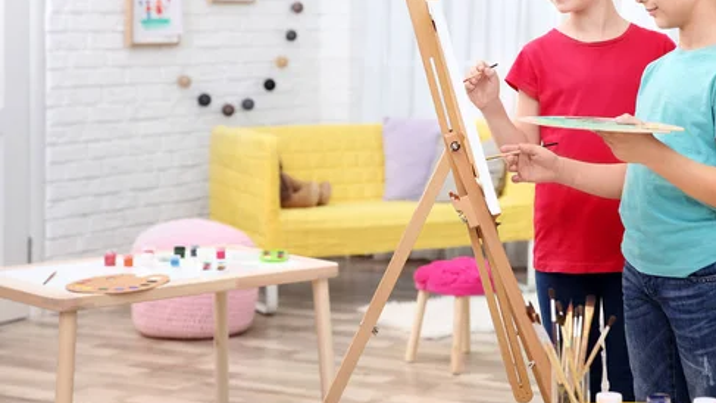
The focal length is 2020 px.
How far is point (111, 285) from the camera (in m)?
4.96
